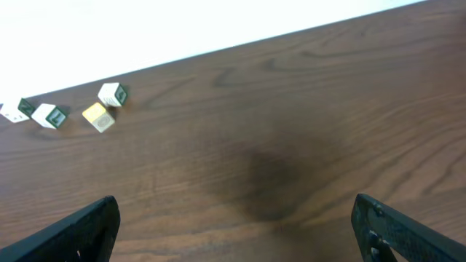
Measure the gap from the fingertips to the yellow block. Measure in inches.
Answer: 14.0 inches
